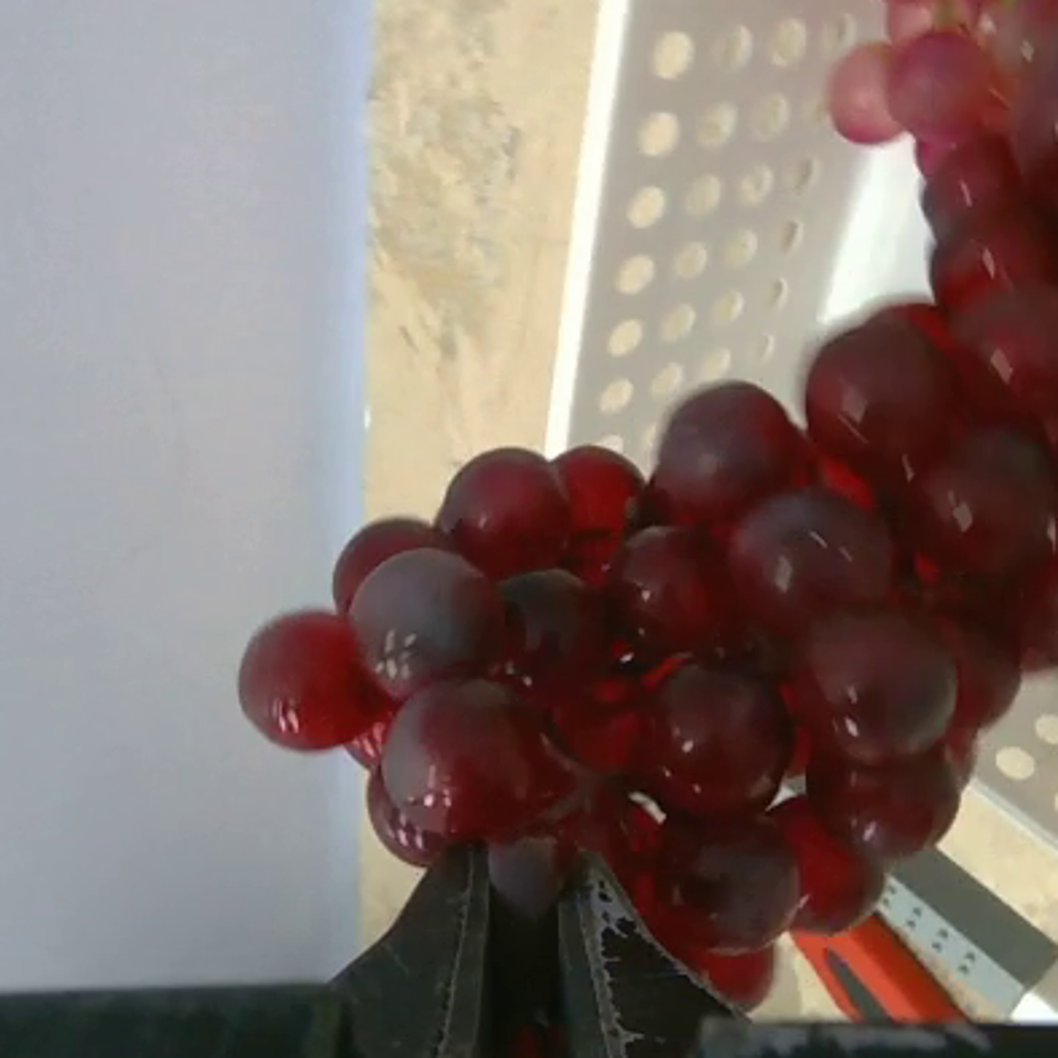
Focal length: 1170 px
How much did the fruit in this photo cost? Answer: The photo can't show that.
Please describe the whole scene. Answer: A large bunch of dark red grapes stretches from the middle of the view to the upper right, with its lower part at the tips of a dark gripper. Behind it are a plain pale surface on the left, a tan surface, and a light panel with rows of round holes. Part of an orange and grey object shows at the lower right.
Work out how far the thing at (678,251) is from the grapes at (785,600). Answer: 131 millimetres
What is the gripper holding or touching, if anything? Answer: A bunch of red grapes
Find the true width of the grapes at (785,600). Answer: 19 millimetres
